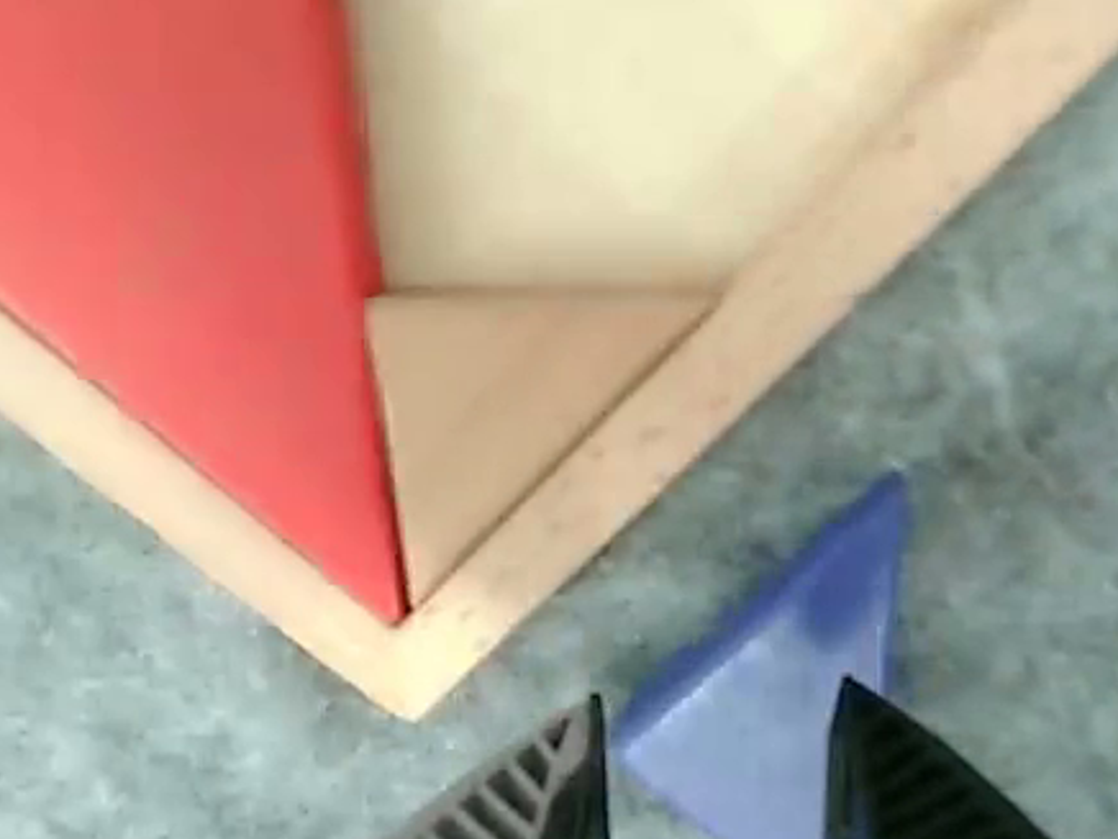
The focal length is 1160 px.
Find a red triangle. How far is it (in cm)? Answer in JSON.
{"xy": [137, 150], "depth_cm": 10.7}
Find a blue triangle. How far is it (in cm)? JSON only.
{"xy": [724, 732], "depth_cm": 14.1}
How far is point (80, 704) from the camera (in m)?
0.147
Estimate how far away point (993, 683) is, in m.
0.149
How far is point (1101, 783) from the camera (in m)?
0.156
